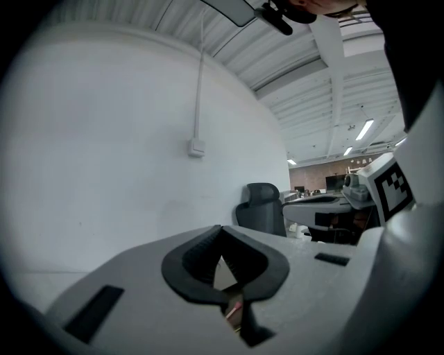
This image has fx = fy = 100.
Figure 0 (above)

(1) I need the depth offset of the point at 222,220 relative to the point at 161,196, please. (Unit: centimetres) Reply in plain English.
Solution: 21 cm.
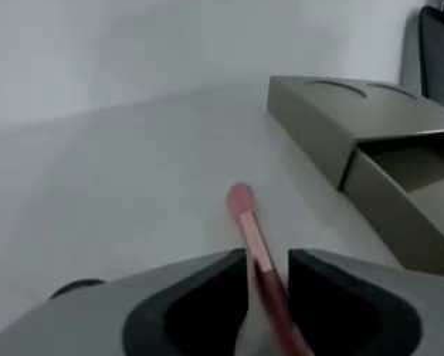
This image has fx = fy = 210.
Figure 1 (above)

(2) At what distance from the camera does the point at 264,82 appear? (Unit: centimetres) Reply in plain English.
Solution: About 35 cm.
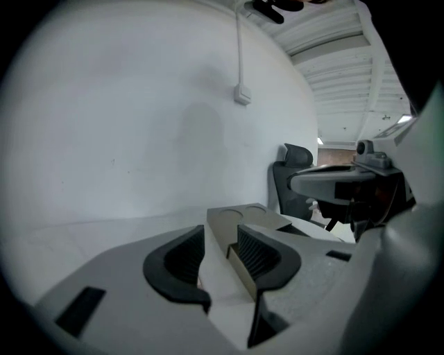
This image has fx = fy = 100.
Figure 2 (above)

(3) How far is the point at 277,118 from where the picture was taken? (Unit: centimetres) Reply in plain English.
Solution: Roughly 68 cm.
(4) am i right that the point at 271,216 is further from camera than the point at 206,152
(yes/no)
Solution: No.
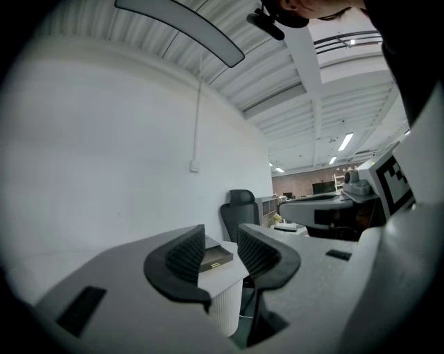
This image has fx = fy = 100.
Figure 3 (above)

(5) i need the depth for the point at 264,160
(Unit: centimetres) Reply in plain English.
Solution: Around 221 cm.
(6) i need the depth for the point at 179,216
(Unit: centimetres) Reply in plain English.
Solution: Looks like 71 cm.
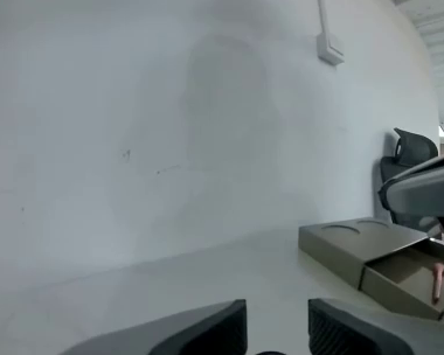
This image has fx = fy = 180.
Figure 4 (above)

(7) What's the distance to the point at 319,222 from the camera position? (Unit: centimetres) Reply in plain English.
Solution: About 46 cm from the camera.
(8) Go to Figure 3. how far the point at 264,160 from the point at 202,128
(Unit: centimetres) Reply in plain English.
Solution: 166 cm
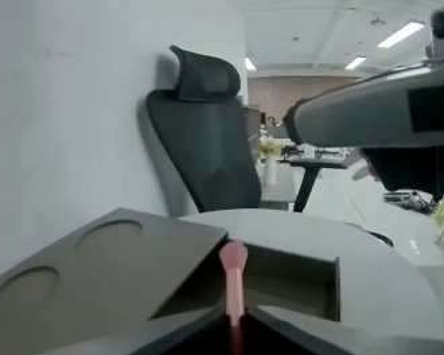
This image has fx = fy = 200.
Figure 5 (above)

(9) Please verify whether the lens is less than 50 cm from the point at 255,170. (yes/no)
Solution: No.
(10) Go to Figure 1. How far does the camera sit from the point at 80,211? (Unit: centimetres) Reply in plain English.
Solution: It's roughly 16 cm from the lens.
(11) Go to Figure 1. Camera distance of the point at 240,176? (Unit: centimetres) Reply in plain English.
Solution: That's 18 cm.
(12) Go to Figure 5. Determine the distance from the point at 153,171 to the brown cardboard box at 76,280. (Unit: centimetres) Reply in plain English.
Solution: I get 47 cm.
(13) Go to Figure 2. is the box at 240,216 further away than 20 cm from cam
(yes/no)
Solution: Yes.
